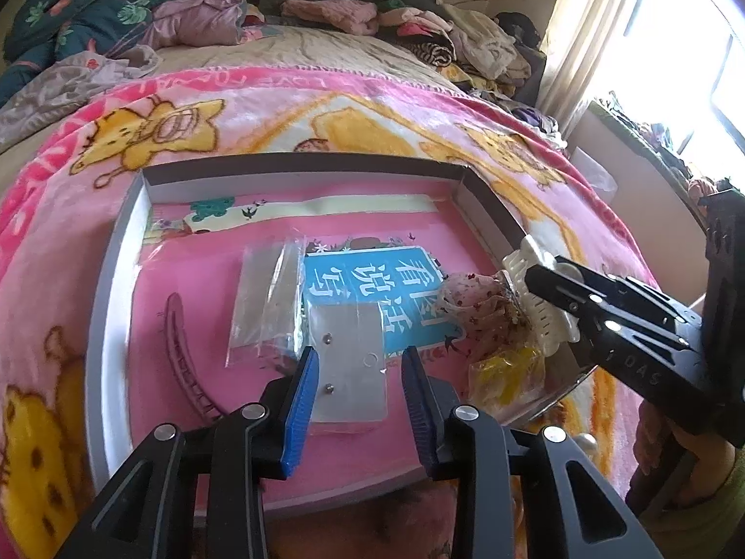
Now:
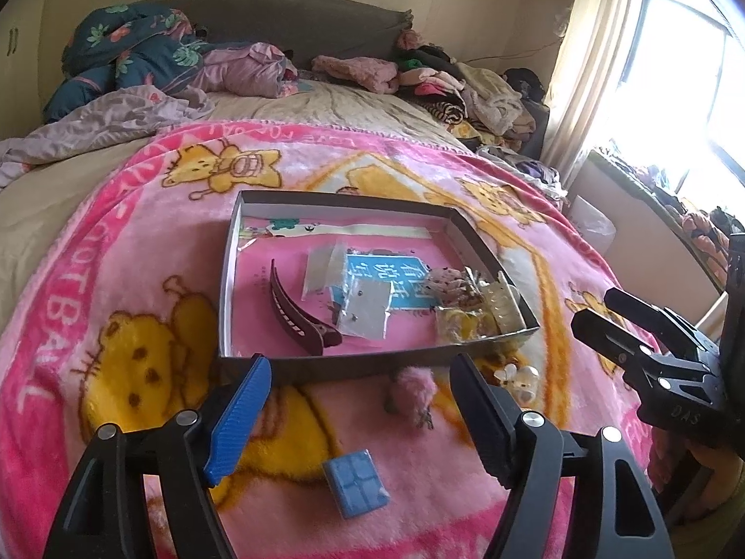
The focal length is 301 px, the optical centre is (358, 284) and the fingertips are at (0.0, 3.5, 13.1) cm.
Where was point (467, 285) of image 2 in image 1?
[507, 304]
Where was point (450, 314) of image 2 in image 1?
[489, 373]
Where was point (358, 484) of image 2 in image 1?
out of view
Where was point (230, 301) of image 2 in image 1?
[120, 371]
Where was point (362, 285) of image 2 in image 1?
[329, 322]
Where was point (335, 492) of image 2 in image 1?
out of view
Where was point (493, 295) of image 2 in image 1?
[541, 313]
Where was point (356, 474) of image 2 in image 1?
out of view
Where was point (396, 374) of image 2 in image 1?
[400, 512]
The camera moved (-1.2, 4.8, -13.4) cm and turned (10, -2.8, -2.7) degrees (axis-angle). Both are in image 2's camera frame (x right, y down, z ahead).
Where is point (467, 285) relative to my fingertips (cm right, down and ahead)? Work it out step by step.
Match in image 1: (507, 304)
Lens distortion: small
Corrected for the turn = (507, 304) rotated by (-10, 2.8, 2.7) degrees = (528, 367)
Disparity in y = 367 - 285 = 82 px
Pixels from centre = 367 - 284 = 83 px
Depth = (focal length · move down - pixels from centre · move ahead) / disparity = (301 · 4.8 - 83 · (-13.4)) / 82 = (1444.8 - (-1112.2)) / 82 = 2557 / 82 = 31.2 cm
Right of the camera ≈ 11.9 cm
Down from the camera ≈ 0.1 cm
Offset = (right, down, depth) - fingertips = (11.9, 0.1, 31.2) - (0.0, 3.5, 13.1) = (11.9, -3.4, 18.1) cm
Between the fingers? no
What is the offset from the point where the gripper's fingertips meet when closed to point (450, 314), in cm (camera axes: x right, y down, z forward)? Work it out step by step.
Match in image 1: (489, 373)
Lens distortion: large, but it mostly cancels out here
Corrected for the turn = (489, 373) rotated by (-10, 2.8, 2.7) degrees = (511, 444)
Disparity in y = 444 - 314 = 130 px
Pixels from centre = 444 - 284 = 160 px
Depth = (focal length · move down - pixels from centre · move ahead) / disparity = (301 · 4.8 - 160 · (-13.4)) / 130 = (1444.8 - (-2144)) / 130 = 3588.8 / 130 = 27.6 cm
Right of the camera ≈ 8.7 cm
Down from the camera ≈ 2.8 cm
Offset = (right, down, depth) - fingertips = (8.7, 2.8, 27.6) - (0.0, 3.5, 13.1) = (8.7, -0.7, 14.5) cm
Between the fingers? no
